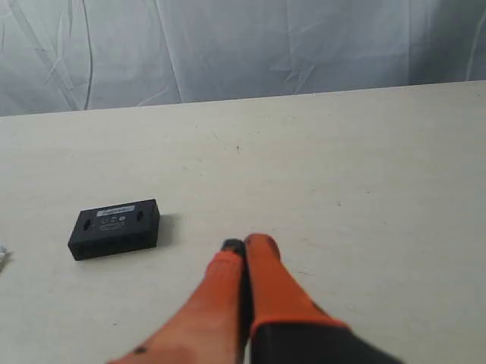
<question>What's the sideways correction so the jaws line up with the black box near <114, 228>? Round it.</question>
<answer>Left by 13 cm</answer>
<question>tcp to the black box near <114, 228> along the approach axis, how far
Round it.</question>
<answer>~24 cm</answer>
